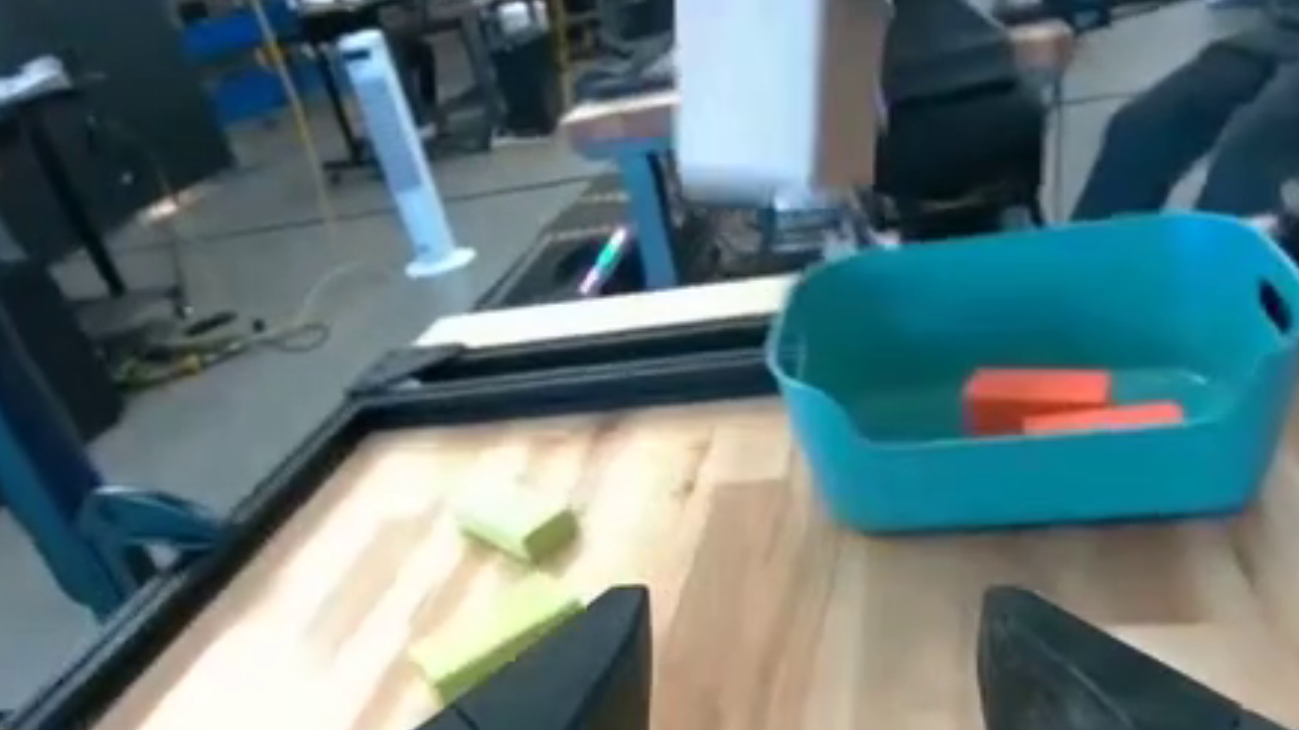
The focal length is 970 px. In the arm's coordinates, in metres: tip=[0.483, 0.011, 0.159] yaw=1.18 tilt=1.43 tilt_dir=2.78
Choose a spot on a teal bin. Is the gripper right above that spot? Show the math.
Teal bin: pixel (1169, 299)
Spot straight below the gripper: below the picture
Gap right in the picture ≈ 0.170 m
Gap up in the picture ≈ 0.345 m
Picture right, in the arm's axes = (cos(yaw), sin(yaw)) = (cos(1.18), sin(1.18)) = (0.381, 0.925)
Picture up, in the arm's axes = (-sin(yaw), cos(yaw)) = (-0.925, 0.381)
Move = gap right × picture right + gap up × picture up = 0.170 × (0.381, 0.925) + 0.345 × (-0.925, 0.381) = (-0.254, 0.289) m
New position = tip + move = (0.483, 0.011) + (-0.254, 0.289) = (0.229, 0.300) m
Distance to move = √((-0.254)² + 0.289²) = 0.385 m
Lined up (within 0.02 m)? 0.385 ≥ 0.02, so no
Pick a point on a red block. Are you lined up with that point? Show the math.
Red block: pixel (1005, 394)
Spot straight below the gripper: below the picture
Gap right in the picture ≈ 0.084 m
Gap up in the picture ≈ 0.307 m
Picture right, in the arm's axes = (cos(yaw), sin(yaw)) = (cos(1.18), sin(1.18)) = (0.381, 0.925)
Picture up, in the arm's axes = (-sin(yaw), cos(yaw)) = (-0.925, 0.381)
Move = gap right × picture right + gap up × picture up = 0.084 × (0.381, 0.925) + 0.307 × (-0.925, 0.381) = (-0.252, 0.195) m
New position = tip + move = (0.483, 0.011) + (-0.252, 0.195) = (0.231, 0.206) m
Distance to move = √((-0.252)² + 0.195²) = 0.319 m
Lined up (within 0.02 m)? 0.319 ≥ 0.02, so no
